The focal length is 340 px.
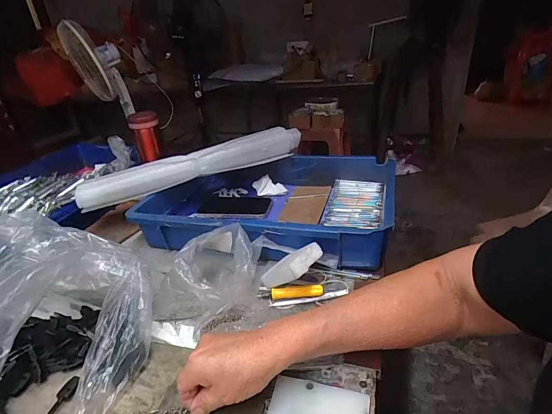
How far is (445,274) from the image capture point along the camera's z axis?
1.040ft

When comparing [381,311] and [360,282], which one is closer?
[381,311]

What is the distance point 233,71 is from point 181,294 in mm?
1895

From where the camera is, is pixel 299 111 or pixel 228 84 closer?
pixel 299 111

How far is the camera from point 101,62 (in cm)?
153.4

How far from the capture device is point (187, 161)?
2.056ft

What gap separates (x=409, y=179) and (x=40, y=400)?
6.560ft

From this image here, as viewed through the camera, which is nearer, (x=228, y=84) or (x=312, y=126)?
(x=312, y=126)

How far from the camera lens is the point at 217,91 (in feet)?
6.130

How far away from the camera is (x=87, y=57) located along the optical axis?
149.3 cm

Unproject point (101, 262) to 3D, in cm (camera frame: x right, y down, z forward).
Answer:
(-20.7, 6.6, 40.0)

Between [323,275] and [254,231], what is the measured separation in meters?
0.119

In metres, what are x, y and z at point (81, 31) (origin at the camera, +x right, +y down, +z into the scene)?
(-0.825, -0.744, 1.430)

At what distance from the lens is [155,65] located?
1675 millimetres

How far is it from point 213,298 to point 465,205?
5.249ft

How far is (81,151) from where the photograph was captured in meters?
0.903

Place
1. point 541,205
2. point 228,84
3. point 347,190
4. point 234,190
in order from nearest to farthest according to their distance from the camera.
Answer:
point 347,190, point 234,190, point 541,205, point 228,84

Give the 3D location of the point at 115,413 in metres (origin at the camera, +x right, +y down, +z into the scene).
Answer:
(-0.163, 0.210, 0.342)

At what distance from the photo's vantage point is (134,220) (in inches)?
21.67

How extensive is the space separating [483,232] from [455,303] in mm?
688

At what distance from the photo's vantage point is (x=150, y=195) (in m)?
0.610

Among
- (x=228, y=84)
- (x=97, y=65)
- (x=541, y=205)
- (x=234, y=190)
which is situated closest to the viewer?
(x=234, y=190)

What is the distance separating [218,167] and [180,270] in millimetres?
270
